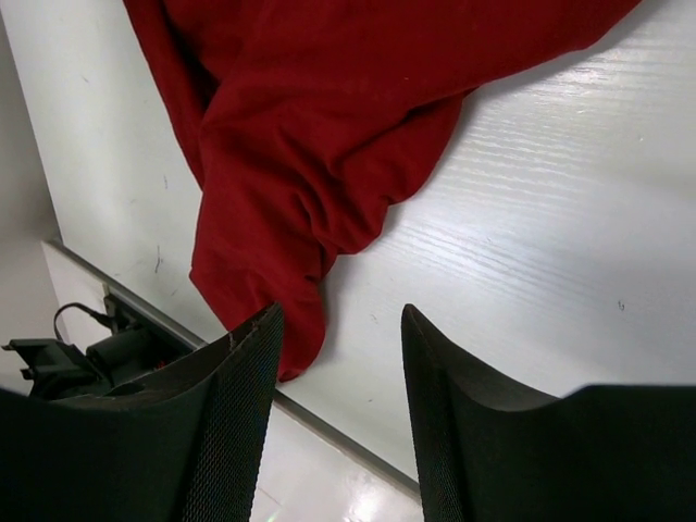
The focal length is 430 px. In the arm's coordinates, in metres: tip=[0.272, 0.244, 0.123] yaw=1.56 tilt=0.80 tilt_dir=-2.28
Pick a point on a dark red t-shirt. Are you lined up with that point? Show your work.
Dark red t-shirt: at (327, 131)
Spot straight below the gripper: (473, 233)
Error right in the image ≈ -0.080 m
Error up in the image ≈ 0.050 m
Image right, in the arm's axes = (cos(yaw), sin(yaw)) = (cos(1.56), sin(1.56)) = (0.011, 1.000)
Image up, in the arm's axes = (-sin(yaw), cos(yaw)) = (-1.000, 0.011)
Move = error right × image right + error up × image up = -0.080 × (0.011, 1.000) + 0.050 × (-1.000, 0.011) = (-0.051, -0.079) m
New position = tip + move = (0.272, 0.244) + (-0.051, -0.079) = (0.221, 0.165) m
Distance to move = √((-0.051)² + (-0.079)²) = 0.094 m
Lined up (within 0.02 m)? 0.094 ≥ 0.02, so no
